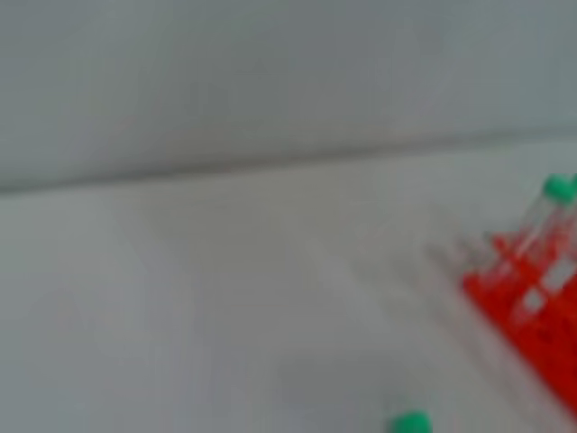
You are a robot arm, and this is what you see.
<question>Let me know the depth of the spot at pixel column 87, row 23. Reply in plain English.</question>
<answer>Maybe 0.352 m.</answer>
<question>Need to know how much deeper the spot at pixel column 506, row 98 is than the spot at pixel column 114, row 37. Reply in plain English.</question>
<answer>0.195 m, approximately.</answer>
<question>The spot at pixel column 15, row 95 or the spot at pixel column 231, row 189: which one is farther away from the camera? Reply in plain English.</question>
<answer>The more distant is the spot at pixel column 231, row 189.</answer>
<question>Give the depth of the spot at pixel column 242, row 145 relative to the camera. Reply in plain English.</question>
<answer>I'd say 0.471 m.</answer>
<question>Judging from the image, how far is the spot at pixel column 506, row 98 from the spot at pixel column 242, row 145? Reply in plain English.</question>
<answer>Close to 0.282 m.</answer>
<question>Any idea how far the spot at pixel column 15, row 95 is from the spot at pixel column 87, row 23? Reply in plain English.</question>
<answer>My estimate is 0.068 m.</answer>
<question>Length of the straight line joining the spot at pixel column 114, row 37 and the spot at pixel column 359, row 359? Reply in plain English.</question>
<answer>I get 0.270 m.</answer>
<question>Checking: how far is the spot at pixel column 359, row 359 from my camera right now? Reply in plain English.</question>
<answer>Somewhere near 0.377 m.</answer>
